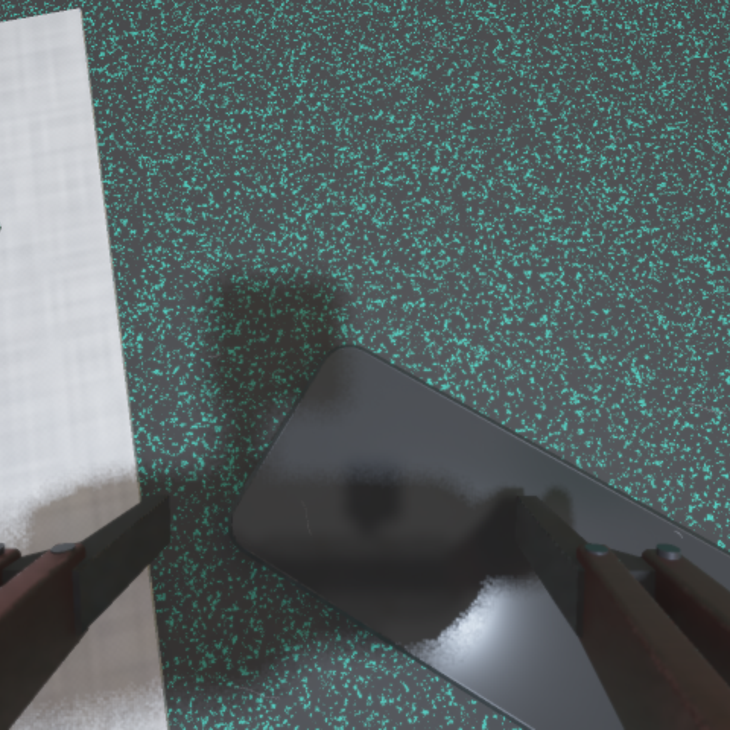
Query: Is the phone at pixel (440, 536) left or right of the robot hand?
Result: right
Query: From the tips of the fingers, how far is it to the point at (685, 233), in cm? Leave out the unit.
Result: 16.0
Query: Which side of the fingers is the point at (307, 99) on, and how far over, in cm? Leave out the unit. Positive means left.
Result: 1.7
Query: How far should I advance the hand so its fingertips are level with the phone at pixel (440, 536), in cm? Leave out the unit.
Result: 0.6
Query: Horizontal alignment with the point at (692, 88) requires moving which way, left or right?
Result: right
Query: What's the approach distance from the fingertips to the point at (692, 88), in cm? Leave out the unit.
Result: 6.5
